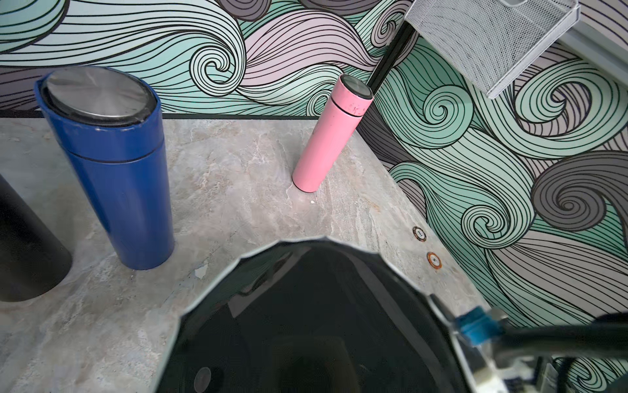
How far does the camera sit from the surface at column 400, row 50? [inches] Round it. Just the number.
25
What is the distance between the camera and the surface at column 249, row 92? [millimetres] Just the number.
544
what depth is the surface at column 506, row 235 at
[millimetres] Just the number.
546
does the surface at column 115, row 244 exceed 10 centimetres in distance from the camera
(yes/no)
Yes
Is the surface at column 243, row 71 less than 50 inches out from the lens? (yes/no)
Yes
